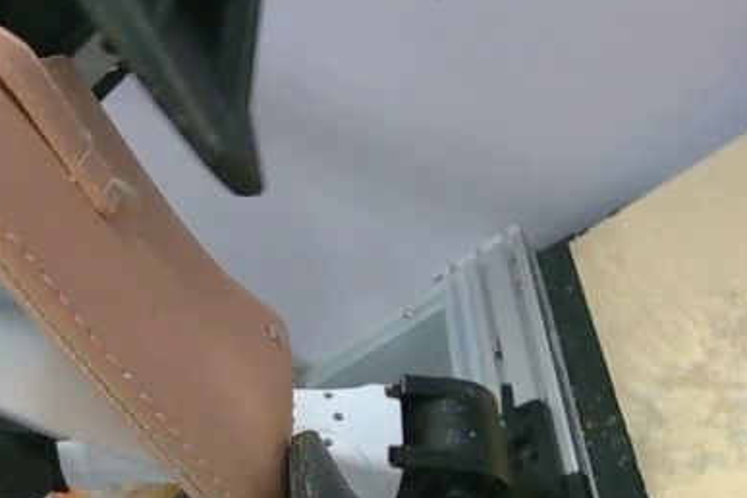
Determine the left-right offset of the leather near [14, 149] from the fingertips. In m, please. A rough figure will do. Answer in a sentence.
The sideways correction needed to align the end effector with the leather near [14, 149] is 0.03m left.
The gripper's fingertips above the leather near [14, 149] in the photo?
No.
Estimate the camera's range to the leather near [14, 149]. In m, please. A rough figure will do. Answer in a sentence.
Relative to the camera, the leather near [14, 149] sits at a depth of 0.10m.
